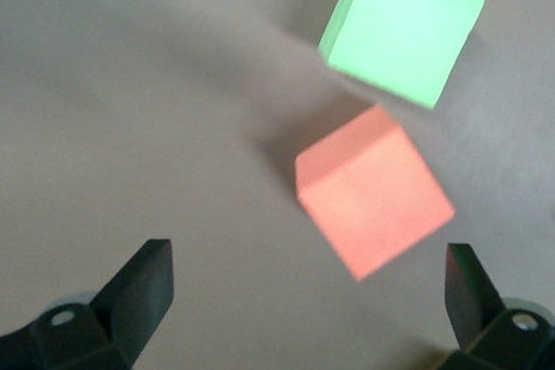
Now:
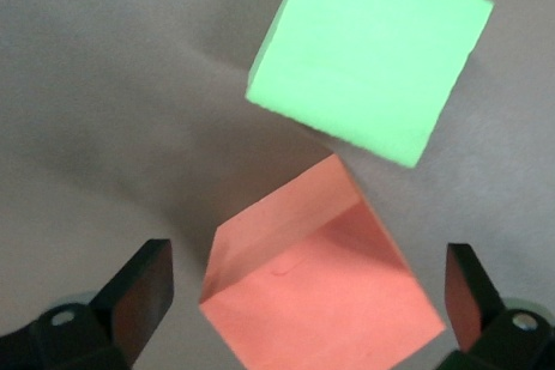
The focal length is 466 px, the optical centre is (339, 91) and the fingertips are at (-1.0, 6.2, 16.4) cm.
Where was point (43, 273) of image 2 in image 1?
[179, 190]
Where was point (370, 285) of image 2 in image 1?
[406, 188]
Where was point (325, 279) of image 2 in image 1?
[375, 186]
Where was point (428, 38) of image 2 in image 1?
[441, 23]
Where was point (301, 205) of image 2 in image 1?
[358, 138]
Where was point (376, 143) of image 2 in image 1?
[409, 92]
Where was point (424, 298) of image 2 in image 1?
[442, 195]
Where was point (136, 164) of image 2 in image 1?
[243, 111]
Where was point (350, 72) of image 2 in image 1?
[392, 47]
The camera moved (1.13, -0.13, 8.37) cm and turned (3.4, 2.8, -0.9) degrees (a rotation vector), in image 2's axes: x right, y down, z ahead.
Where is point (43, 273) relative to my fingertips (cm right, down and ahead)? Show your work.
Match in image 1: (179, 190)
Lens distortion: small
Corrected for the turn = (179, 190) rotated by (-3.4, -2.8, 0.9) degrees = (149, 219)
Disparity in x = 149 - 43 = 106 px
Pixels from centre = 149 - 339 = -190 px
Depth = (focal length * move right - pixels from centre * move ahead) / disparity = (466 * 1.13 - (-190) * 8.37) / 106 = (526.58 - (-1590.3)) / 106 = 2116.88 / 106 = 20.0 cm
Right of the camera = (x - centre x) * depth / focal length = (43 - 339) * 20.0 / 466 = -12.7 cm
Down from the camera = (y - centre y) * depth / focal length = (273 - 91) * 20.0 / 466 = 7.8 cm
Offset = (right, down, depth) - fingertips = (-12.7, 7.8, 20.0) - (-1.0, 6.2, 16.4) = (-11.7, 1.6, 3.6) cm
Between the fingers? no
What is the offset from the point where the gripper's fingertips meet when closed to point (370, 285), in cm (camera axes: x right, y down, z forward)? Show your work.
Match in image 1: (406, 188)
Lens distortion: small
Corrected for the turn = (406, 188) rotated by (-3.4, -2.8, 0.9) degrees = (382, 217)
Disparity in y = 217 - 285 = -68 px
Pixels from centre = 217 - 91 = 126 px
Depth = (focal length * move down - pixels from centre * move ahead) / disparity = (466 * (-0.13) - 126 * 8.37) / (-68) = (-60.58 - 1054.62) / (-68) = -1115.2 / (-68) = 16.4 cm
Right of the camera = (x - centre x) * depth / focal length = (370 - 339) * 16.4 / 466 = 1.1 cm
Down from the camera = (y - centre y) * depth / focal length = (285 - 91) * 16.4 / 466 = 6.8 cm
Offset = (right, down, depth) - fingertips = (1.1, 6.8, 16.4) - (-1.0, 6.2, 16.4) = (2.1, 0.6, 0.0) cm
Between the fingers? maybe
